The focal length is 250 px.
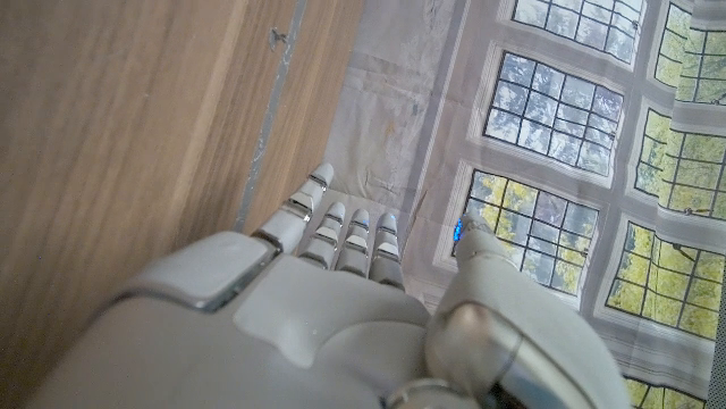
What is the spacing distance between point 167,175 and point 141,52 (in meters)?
0.054

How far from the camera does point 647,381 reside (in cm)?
51.5

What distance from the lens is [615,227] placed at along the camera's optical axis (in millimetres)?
507

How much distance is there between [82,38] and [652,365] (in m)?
0.879

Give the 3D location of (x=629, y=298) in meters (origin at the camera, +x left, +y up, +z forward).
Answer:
(-0.526, -0.157, 0.507)

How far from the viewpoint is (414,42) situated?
512mm

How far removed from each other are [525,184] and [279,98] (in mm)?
468

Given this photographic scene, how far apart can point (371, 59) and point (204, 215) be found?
46.1cm

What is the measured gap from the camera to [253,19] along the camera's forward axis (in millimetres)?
175

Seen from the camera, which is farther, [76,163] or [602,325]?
[602,325]

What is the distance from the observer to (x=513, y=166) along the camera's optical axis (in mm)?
493

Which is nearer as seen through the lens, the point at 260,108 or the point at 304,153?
the point at 260,108

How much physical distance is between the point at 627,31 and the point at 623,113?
16.3 centimetres

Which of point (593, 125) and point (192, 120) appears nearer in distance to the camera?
point (192, 120)

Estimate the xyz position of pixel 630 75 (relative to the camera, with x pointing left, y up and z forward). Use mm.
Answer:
(-548, 265, 526)

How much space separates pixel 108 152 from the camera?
4.07 inches

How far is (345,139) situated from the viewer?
50.1 centimetres

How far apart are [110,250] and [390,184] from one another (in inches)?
16.28

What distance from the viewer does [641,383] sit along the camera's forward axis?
0.513 m

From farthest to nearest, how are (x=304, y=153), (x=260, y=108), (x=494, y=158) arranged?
(x=494, y=158), (x=304, y=153), (x=260, y=108)

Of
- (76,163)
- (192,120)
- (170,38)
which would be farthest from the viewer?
(192,120)

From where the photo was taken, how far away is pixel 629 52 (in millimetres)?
528

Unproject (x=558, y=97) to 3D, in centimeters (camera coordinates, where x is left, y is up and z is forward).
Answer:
(-38.6, 21.7, 50.9)
